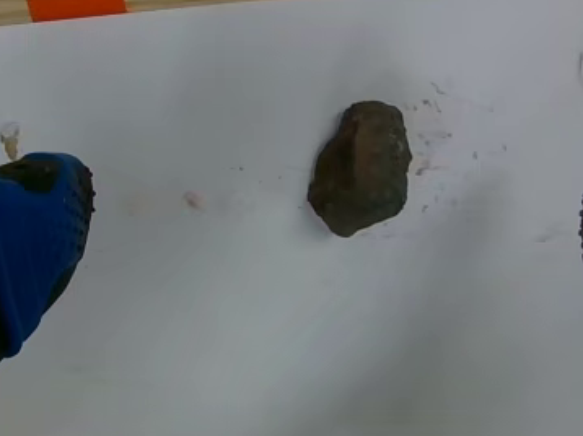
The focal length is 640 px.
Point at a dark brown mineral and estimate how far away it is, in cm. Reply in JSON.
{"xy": [359, 187], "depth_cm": 13.3}
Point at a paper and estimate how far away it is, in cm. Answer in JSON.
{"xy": [249, 383], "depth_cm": 17.0}
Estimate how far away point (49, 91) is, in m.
0.14
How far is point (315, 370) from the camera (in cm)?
17.0
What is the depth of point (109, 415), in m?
0.17
